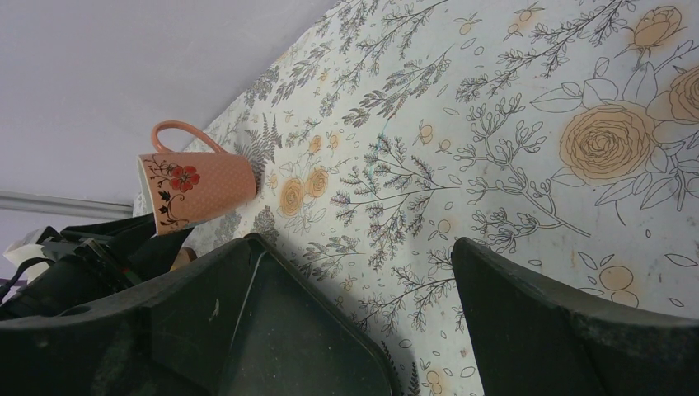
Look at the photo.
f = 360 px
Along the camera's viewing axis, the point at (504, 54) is twenty-two centimetres out.
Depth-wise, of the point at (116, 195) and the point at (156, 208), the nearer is the point at (156, 208).
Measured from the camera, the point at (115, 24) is thirty-six centimetres away.
